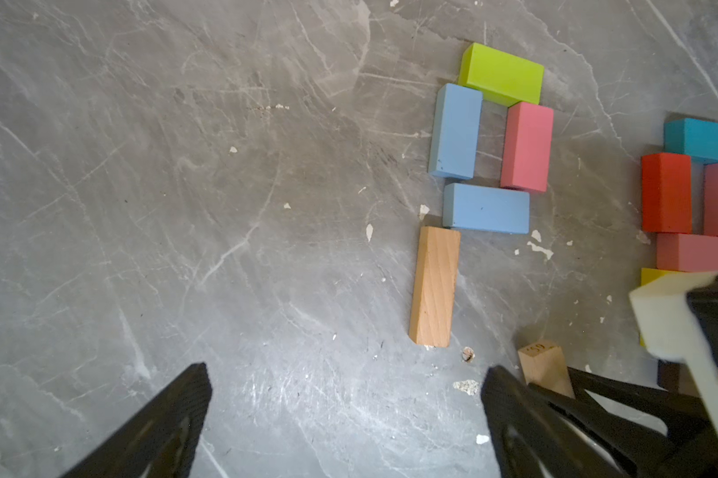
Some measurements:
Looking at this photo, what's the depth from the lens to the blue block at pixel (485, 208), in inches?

About 8.3 in from the camera.

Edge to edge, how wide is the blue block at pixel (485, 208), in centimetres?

Maybe 2.9 cm.

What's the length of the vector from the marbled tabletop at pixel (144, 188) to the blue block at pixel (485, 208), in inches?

About 9.1 in, straight-line.

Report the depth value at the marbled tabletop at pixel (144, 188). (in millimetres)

It's about 190 mm away.

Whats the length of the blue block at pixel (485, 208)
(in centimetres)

I'd guess 6.3 cm.

